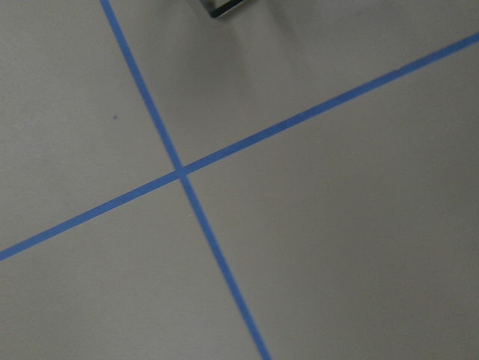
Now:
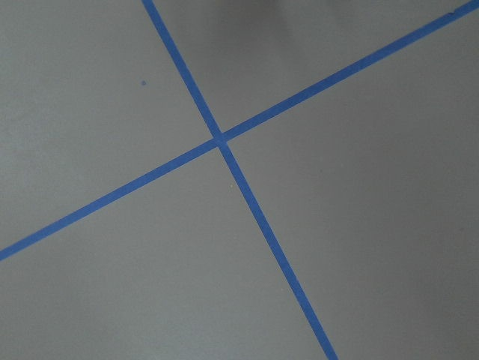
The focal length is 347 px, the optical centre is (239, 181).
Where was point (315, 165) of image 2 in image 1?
[267, 200]
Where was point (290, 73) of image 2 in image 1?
[248, 116]
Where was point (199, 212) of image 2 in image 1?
[158, 238]
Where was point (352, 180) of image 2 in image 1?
[300, 216]
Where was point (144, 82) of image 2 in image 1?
[115, 117]
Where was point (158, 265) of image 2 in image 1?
[118, 285]
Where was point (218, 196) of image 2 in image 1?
[176, 224]
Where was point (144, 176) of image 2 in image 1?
[111, 202]
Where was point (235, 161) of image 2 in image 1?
[194, 193]
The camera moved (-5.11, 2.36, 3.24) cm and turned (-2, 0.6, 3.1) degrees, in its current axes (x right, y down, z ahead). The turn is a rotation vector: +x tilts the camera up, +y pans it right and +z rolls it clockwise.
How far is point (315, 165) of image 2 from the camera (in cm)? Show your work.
Match in image 1: (267, 200)
Lens distortion: small
Corrected for the turn = (267, 200) rotated by (2, -0.6, -3.1) degrees = (264, 186)
Disparity in x = 264 - 315 = -51 px
Pixels from centre = 264 - 239 = 25 px
Depth = (focal length * move right - pixels from centre * move ahead) / disparity = (347 * (-5.11) - 25 * 3.24) / (-51) = (-1773.17 - 81) / (-51) = -1854.17 / (-51) = 36.4 cm
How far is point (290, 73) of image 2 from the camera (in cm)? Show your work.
Match in image 1: (248, 116)
Lens distortion: small
Corrected for the turn = (248, 116) rotated by (2, -0.6, -3.1) degrees = (241, 103)
Disparity in x = 241 - 290 = -49 px
Pixels from centre = 241 - 239 = 2 px
Depth = (focal length * move right - pixels from centre * move ahead) / disparity = (347 * (-5.11) - 2 * 3.24) / (-49) = (-1773.17 - 6.48) / (-49) = -1779.65 / (-49) = 36.3 cm
